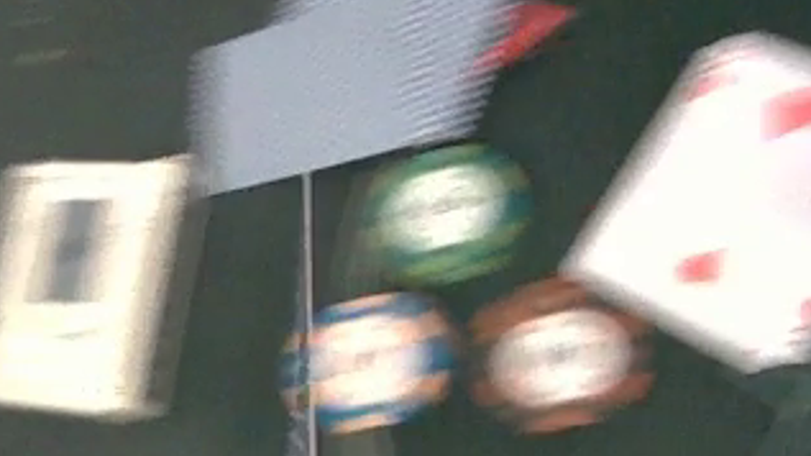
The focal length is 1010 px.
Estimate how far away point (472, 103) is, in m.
0.330
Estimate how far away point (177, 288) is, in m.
0.359
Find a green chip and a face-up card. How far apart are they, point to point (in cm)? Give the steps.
Green chip: pixel (446, 219), depth ≈ 30.8 cm
Face-up card: pixel (740, 226), depth ≈ 28.5 cm
Offset across the image ≈ 8.1 cm
Depth offset = 30.8 - 28.5 = 2.3 cm
Total distance = √(offset across the image² + depth offset²) = √(8.1² + 2.3²) = 8.4 cm
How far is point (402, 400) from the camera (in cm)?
29.4
